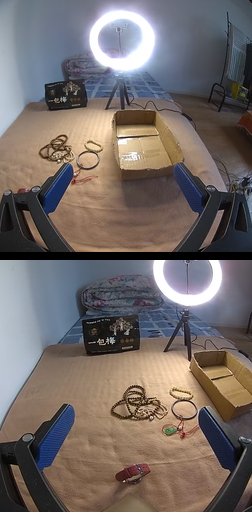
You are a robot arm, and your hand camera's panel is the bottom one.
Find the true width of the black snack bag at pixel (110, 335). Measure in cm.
15.3 cm
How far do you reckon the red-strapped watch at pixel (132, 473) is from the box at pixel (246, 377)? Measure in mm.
454 mm
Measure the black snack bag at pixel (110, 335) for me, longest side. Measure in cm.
24.0 cm
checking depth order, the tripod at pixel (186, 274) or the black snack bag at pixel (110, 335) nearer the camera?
The tripod
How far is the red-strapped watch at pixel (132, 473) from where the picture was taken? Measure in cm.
20.4 cm
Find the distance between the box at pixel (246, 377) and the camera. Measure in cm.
40.7 cm
